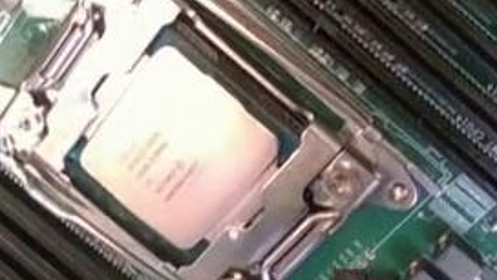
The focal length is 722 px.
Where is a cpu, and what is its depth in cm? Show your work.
Location: (170, 143)
Opposite edges: (119, 101), (236, 201)
Size in pixels = √((236 - 119)² + (201 - 101)²) = 154 px
Actual size ≈ 3.8 cm
Depth = focal length · actual size / size in pixels = 722 · 3.8 / 154 = 17.8 cm
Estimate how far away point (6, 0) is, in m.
0.182
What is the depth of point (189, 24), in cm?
17.1
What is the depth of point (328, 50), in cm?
16.4
